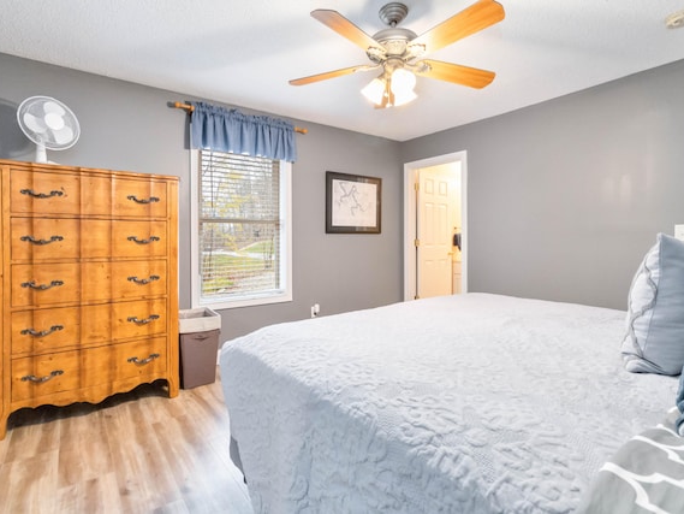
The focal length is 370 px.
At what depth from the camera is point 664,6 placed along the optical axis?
198cm

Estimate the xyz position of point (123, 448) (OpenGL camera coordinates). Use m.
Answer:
(-1.17, -1.02, -1.93)

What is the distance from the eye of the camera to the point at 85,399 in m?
2.23

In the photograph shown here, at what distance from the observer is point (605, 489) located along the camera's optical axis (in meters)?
0.59

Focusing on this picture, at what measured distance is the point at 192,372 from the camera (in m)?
2.77

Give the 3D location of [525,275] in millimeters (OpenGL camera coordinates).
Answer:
(1706, -166, -3486)

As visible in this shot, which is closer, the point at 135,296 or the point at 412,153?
the point at 135,296

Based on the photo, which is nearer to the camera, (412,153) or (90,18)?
(90,18)

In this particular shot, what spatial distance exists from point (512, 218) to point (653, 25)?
169cm

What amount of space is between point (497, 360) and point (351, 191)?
3069 mm

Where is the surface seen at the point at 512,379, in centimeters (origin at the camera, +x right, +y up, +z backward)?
(49, -35, -108)

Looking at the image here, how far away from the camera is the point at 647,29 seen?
2.20 metres

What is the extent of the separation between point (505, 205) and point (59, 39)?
3671mm

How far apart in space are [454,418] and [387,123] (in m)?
3.49

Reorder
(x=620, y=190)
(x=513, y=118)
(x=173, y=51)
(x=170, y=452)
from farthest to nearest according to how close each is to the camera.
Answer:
(x=513, y=118)
(x=620, y=190)
(x=173, y=51)
(x=170, y=452)

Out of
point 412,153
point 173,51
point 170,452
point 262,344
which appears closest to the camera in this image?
point 262,344

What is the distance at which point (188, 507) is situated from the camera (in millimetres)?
1523

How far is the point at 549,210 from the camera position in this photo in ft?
10.8

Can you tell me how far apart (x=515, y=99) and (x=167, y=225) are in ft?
9.89

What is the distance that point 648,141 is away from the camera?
274 cm

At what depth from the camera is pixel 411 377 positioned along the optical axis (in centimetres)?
108

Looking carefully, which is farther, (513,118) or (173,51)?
(513,118)

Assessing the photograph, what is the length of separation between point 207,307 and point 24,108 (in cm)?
182
